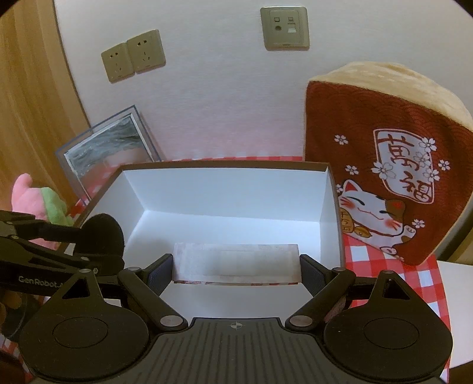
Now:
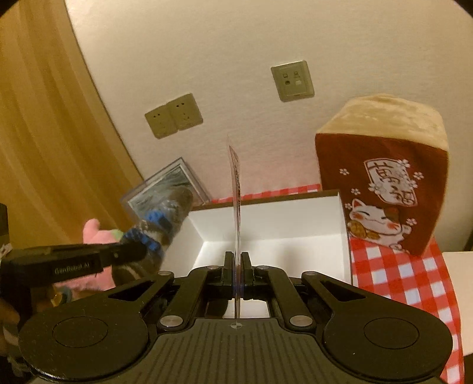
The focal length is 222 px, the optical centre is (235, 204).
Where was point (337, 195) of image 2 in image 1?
[325, 171]
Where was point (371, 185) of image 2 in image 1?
[376, 164]
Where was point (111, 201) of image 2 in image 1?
[49, 154]
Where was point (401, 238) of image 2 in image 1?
[399, 241]
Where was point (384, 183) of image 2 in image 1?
[396, 165]
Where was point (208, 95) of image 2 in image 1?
[177, 34]
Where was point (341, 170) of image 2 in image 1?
[338, 138]
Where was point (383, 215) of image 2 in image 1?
[383, 208]
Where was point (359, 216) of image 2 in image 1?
[350, 203]
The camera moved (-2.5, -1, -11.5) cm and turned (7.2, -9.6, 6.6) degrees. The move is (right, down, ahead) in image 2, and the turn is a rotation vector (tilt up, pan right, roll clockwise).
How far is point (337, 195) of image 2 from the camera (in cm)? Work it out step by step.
Match in image 1: (325, 171)
Lens distortion: too large to triangulate
Depth by eye ≈ 37.0 cm
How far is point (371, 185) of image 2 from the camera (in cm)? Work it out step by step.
Match in image 1: (376, 164)
Lens distortion: too large to triangulate
Depth by eye ≈ 30.9 cm
